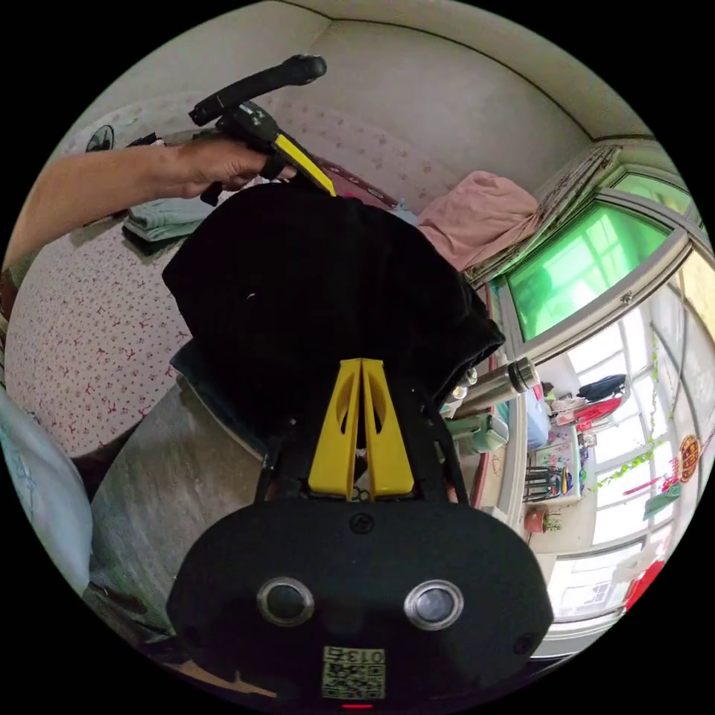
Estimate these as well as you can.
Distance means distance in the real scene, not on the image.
The estimated distance from pixel (450, 534) to pixel (471, 275) is 163.5 centimetres.
The range from the camera to pixel (320, 464) is 6.6 centimetres.
The camera is separated from pixel (325, 512) by 4.7 centimetres.
The z-distance from the camera to pixel (471, 275) is 130.1 centimetres.
The segment joining pixel (320, 464) and pixel (302, 471) has a length of 0.7 centimetres.
